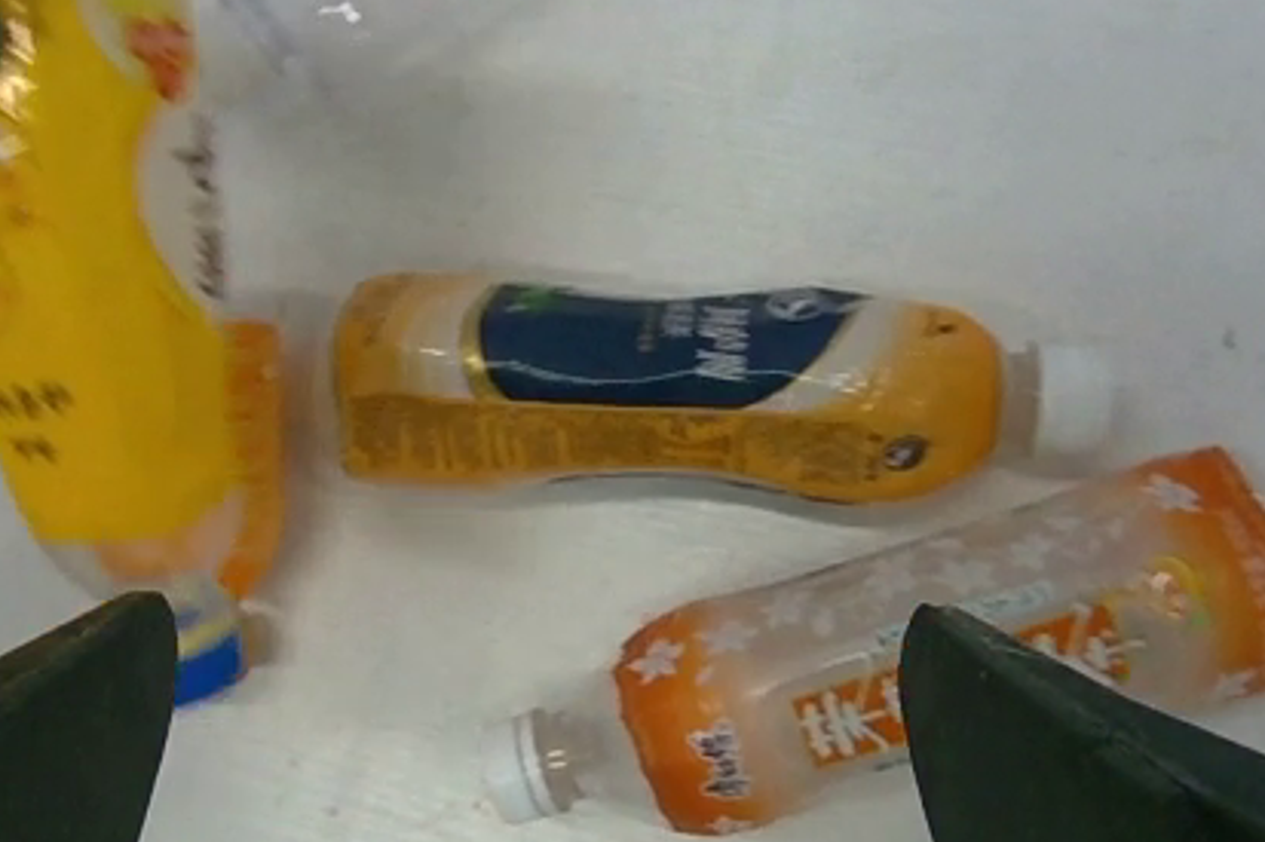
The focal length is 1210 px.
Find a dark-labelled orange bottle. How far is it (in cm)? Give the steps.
Pixel: (660, 387)
Opposite edges: (334, 375), (1111, 405)
Apparent size = sqrt((1111 - 334)^2 + (405 - 375)^2) = 778 px
Actual size: about 21.0 cm
Distance = focal length * actual size / apparent size = 1210 * 21.0 / 778 = 32.7 cm
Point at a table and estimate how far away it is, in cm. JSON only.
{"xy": [531, 665], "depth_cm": 38.6}
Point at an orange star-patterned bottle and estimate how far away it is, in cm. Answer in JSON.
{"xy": [816, 665], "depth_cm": 30.9}
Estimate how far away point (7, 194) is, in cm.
21.9
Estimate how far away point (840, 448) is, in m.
0.317
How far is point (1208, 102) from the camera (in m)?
0.359
